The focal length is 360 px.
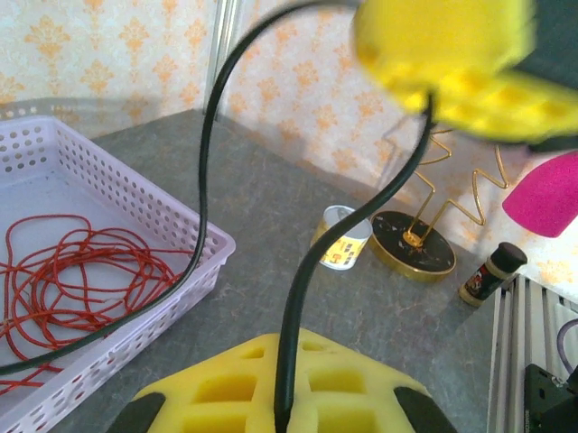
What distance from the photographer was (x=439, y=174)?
64.5cm

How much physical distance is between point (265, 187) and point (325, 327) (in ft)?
0.946

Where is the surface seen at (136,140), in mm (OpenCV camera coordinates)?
(-267, -139, 638)

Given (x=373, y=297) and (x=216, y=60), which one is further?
(x=216, y=60)

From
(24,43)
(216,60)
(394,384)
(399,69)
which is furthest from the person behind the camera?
(216,60)

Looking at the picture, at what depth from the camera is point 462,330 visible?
0.494 metres

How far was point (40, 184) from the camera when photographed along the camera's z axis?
0.482m

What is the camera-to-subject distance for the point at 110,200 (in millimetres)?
472

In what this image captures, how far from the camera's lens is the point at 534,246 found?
0.610m

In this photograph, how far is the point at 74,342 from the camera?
304 mm

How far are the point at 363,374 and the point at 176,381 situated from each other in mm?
36

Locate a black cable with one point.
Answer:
(298, 308)

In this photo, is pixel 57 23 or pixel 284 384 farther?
pixel 57 23

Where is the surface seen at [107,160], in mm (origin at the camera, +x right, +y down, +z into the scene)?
(-223, -72, 443)

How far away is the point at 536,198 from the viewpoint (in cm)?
46.2

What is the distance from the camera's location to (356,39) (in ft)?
0.304

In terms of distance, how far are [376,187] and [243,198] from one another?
0.291 metres

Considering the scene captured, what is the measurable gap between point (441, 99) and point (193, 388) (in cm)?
9.6
